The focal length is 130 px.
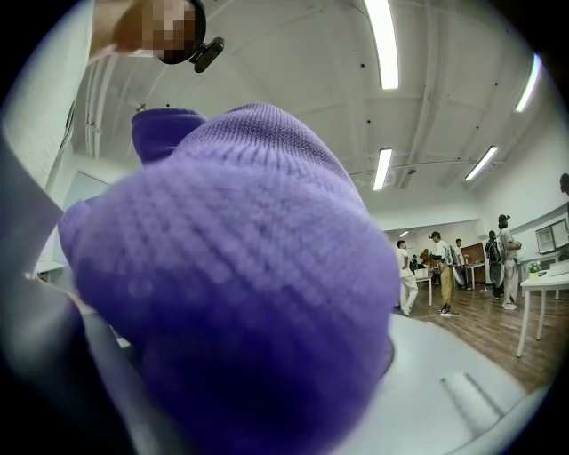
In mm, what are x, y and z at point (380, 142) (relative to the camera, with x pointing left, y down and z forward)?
(-1995, -1783, 2148)

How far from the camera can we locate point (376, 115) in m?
1.656

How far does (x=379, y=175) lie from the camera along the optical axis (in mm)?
2036

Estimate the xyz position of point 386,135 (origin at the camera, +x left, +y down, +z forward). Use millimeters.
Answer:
(-2004, -1837, 1954)

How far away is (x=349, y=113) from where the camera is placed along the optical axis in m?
1.767

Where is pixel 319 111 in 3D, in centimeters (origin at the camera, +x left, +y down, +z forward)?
(-60.8, -203.2, 185.6)

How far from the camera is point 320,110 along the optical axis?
1.837 m

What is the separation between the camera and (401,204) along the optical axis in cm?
308.6

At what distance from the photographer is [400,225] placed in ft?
9.847

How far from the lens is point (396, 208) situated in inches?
124.05

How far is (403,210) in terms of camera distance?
9.966ft

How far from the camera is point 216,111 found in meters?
1.806
